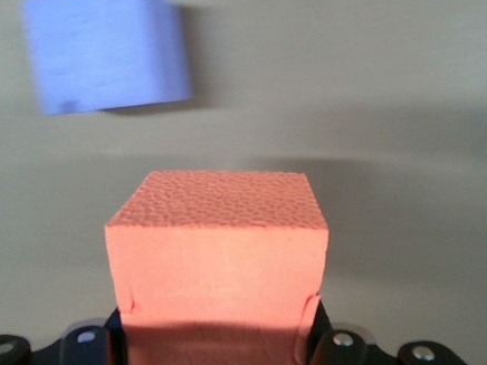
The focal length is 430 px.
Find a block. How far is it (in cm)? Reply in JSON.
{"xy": [106, 44], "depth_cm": 21.5}
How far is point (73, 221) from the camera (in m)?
0.290
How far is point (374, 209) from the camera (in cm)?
26.9
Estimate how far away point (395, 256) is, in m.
0.272
